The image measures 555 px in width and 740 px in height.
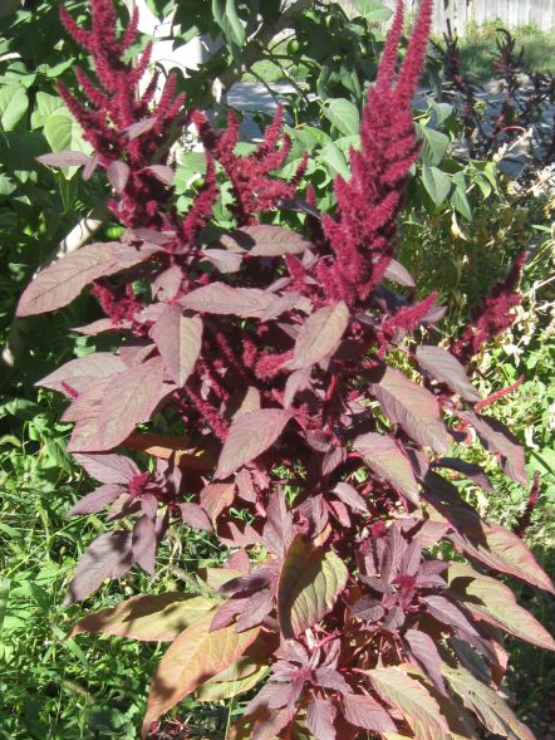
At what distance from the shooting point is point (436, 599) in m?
1.70

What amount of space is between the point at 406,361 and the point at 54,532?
1338mm

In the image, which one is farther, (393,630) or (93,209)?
(93,209)

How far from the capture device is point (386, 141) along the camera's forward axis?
1520 mm

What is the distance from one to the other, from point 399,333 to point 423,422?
0.14m

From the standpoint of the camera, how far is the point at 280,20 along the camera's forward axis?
3.20 metres

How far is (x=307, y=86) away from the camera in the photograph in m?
3.48

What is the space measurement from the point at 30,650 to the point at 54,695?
0.12 metres

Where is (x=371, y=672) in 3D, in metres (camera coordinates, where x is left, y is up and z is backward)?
(-0.15, -0.49, -1.77)

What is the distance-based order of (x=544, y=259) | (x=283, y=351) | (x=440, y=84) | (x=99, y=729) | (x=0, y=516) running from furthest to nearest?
(x=544, y=259), (x=440, y=84), (x=0, y=516), (x=99, y=729), (x=283, y=351)

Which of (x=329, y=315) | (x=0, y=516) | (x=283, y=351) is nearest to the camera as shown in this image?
(x=329, y=315)

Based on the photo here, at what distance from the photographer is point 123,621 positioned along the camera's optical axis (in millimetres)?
2073

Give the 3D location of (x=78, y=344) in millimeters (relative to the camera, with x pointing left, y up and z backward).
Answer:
(593, 74, -3315)

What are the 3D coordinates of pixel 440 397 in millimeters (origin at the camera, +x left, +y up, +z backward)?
(-286, -50, -1979)

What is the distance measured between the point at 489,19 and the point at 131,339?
1556 centimetres

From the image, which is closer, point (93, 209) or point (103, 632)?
point (103, 632)

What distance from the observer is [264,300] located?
1.65 m

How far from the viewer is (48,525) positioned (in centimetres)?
283

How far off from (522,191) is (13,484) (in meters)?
2.71

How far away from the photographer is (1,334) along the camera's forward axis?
338cm

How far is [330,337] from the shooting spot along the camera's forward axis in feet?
4.90

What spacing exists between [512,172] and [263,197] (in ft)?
21.7

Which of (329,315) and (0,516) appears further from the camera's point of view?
(0,516)
